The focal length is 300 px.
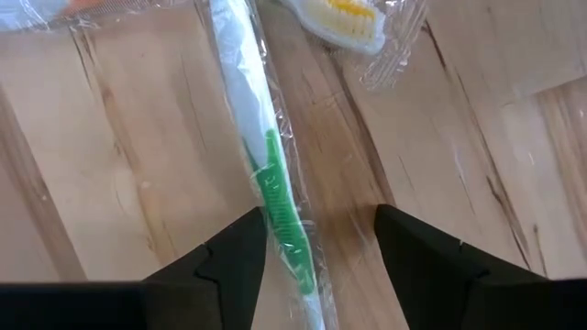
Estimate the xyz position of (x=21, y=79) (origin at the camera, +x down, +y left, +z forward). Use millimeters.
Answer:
(-34, 109, 115)

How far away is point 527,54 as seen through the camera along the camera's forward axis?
0.10 m

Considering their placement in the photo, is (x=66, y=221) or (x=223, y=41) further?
(x=66, y=221)

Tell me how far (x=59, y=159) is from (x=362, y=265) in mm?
126

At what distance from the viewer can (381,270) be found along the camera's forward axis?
0.353ft

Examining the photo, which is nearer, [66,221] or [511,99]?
[511,99]

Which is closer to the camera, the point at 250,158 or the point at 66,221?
the point at 250,158

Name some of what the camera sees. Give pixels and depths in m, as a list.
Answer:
- wrapped green toothbrush (275, 192): 0.098 m

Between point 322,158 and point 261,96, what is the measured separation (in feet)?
0.10

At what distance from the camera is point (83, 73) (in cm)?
11.2

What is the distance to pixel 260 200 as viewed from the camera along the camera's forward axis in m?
0.11

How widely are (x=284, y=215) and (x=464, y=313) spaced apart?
5.7 cm

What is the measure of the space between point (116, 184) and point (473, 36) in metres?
0.14

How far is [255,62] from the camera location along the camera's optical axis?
0.314 ft

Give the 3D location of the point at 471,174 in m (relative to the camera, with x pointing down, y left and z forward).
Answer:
(0.003, -0.059, 0.101)

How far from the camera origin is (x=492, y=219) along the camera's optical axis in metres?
0.10

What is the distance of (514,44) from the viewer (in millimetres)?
95

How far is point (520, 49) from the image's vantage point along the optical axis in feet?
0.31
